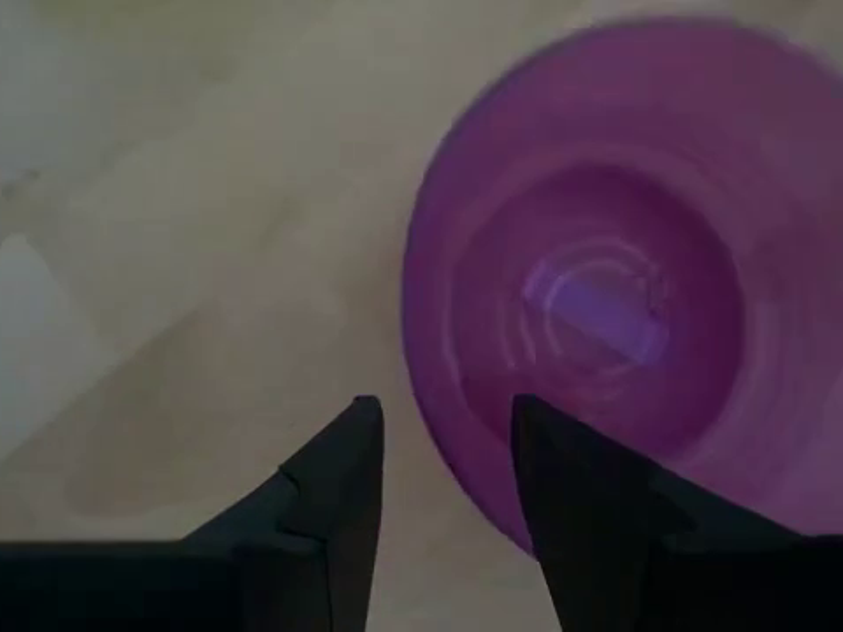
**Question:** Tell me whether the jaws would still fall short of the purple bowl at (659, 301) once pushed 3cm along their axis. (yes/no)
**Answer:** Yes

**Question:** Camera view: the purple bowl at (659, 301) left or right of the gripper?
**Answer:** Confirmed: right.

